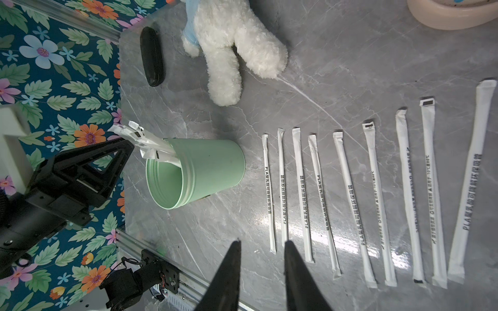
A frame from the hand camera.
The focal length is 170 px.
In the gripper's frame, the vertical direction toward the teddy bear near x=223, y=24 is up.
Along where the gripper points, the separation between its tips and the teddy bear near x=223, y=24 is 29 centimeters.
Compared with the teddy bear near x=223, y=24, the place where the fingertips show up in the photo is lower.
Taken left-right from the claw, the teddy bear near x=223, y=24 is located 6 centimeters to the left.
